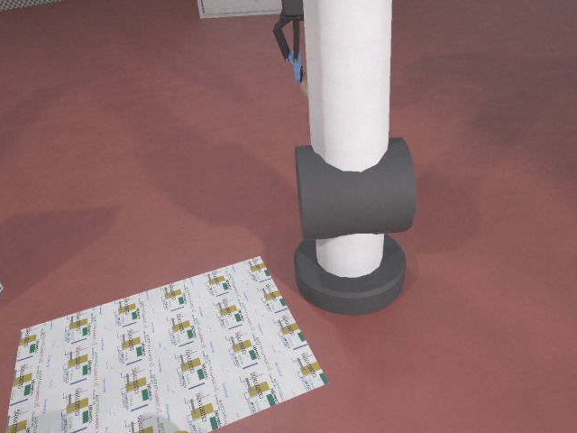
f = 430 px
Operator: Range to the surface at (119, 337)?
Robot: 480 millimeters from the camera.
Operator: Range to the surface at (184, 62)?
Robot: 1401 millimeters from the camera.
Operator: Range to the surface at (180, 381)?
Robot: 429 millimeters from the camera.
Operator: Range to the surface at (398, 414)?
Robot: 387 millimeters from the camera.
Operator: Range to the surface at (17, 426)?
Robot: 401 millimeters from the camera.
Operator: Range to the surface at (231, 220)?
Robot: 652 millimeters from the camera.
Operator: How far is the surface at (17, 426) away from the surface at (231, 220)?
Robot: approx 357 millimeters
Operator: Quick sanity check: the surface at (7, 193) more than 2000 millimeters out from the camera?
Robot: no
